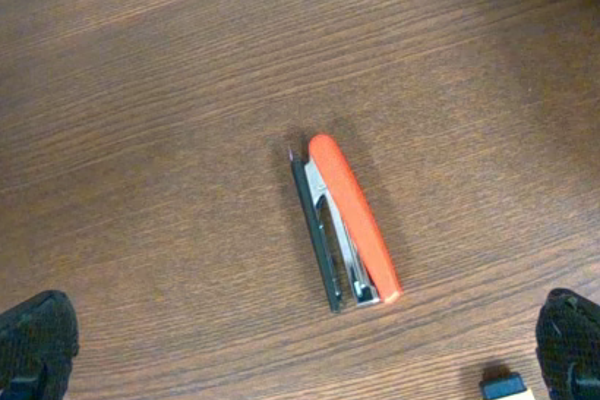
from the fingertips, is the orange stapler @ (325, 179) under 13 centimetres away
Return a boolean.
false
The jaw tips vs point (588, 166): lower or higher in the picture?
lower
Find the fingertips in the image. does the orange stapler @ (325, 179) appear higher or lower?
higher
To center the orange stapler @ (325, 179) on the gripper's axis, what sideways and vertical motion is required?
0.9 centimetres to the right / 6.7 centimetres down
